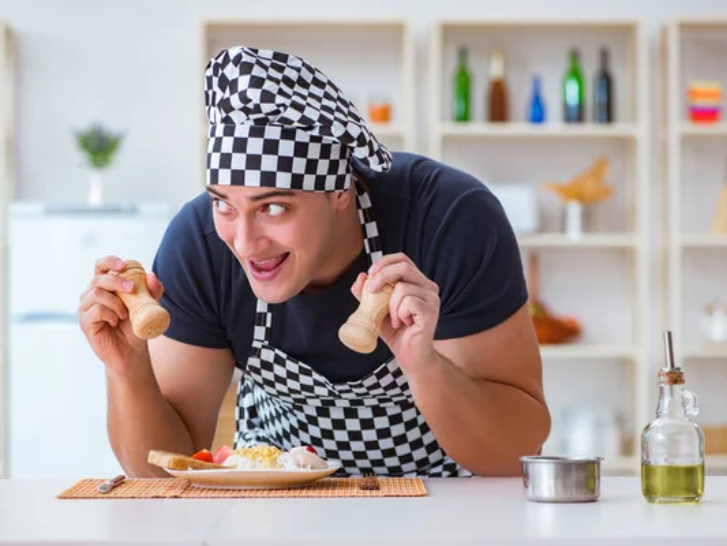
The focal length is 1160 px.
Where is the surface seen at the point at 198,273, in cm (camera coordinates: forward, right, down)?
(200, -28, 0)

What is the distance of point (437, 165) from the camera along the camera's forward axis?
2063 millimetres

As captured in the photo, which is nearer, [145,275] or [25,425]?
[145,275]

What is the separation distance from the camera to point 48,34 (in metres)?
5.07

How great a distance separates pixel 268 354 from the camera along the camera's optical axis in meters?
2.01

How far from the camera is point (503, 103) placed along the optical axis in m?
4.98

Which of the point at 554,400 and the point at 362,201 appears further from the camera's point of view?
the point at 554,400

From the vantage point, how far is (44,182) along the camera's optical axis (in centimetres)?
508

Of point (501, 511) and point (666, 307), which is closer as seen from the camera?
point (501, 511)

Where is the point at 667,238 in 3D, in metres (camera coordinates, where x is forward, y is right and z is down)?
(5.06, 1.32, -0.15)

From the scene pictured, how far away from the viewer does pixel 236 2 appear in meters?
5.13

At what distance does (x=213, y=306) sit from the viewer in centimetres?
200

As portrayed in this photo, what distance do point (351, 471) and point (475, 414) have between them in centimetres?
38

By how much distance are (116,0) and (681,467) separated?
419 cm

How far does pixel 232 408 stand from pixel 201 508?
292 centimetres

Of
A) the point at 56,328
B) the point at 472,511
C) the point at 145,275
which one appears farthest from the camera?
the point at 56,328

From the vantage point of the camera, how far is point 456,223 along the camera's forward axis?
195 centimetres

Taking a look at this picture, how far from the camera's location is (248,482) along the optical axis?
1.55 m

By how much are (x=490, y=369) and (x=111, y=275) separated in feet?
2.11

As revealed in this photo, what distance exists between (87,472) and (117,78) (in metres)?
1.73

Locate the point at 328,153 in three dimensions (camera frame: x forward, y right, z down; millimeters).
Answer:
(1779, -54, -182)

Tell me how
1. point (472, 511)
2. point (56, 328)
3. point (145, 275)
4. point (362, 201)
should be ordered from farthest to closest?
point (56, 328), point (362, 201), point (145, 275), point (472, 511)

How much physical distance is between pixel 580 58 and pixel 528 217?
0.82 metres
